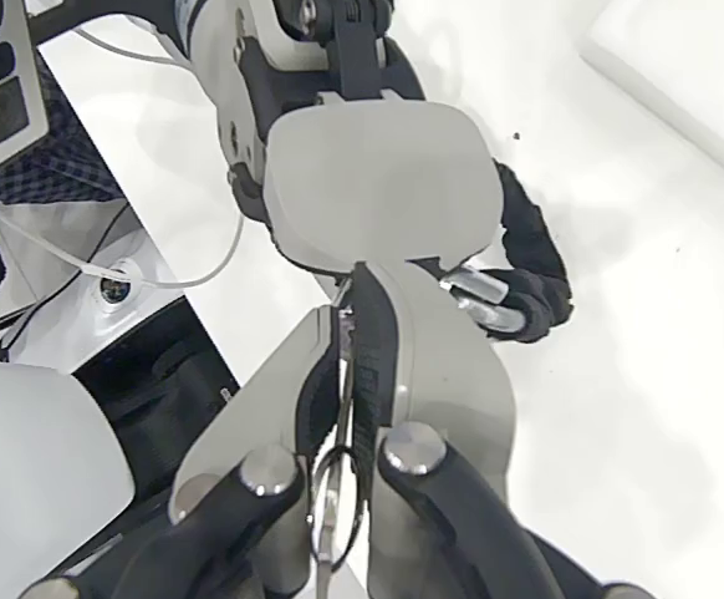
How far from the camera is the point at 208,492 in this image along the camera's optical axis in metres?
0.087

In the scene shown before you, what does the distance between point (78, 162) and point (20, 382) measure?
0.452 metres

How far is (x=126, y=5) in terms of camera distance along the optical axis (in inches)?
8.36

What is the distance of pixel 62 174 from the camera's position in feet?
2.705

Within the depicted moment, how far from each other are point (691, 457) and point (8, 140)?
17.15 inches

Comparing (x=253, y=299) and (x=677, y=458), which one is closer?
(x=677, y=458)

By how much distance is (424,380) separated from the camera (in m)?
0.100

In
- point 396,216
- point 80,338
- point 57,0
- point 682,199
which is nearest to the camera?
point 396,216

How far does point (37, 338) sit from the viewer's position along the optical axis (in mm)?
903

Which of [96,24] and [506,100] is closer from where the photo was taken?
[506,100]

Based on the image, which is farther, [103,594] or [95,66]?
[95,66]

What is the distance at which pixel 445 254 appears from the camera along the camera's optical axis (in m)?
0.141

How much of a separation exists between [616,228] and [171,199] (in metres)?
0.361

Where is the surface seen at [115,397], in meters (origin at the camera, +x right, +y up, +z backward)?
(-0.384, -0.151, -0.903)

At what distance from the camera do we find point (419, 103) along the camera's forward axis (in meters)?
0.152

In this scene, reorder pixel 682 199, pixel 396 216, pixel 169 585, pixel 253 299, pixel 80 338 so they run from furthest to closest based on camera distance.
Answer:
pixel 80 338 → pixel 253 299 → pixel 682 199 → pixel 396 216 → pixel 169 585

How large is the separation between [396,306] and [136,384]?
34.85 inches

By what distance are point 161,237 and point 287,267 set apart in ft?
0.407

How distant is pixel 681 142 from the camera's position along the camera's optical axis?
0.394m

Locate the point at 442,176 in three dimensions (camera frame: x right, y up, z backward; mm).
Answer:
(19, 30, -146)

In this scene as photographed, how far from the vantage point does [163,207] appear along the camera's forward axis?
1.698ft

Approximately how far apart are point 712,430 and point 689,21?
267 mm

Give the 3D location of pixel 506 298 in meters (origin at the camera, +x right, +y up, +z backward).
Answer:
(0.038, 0.000, -0.160)
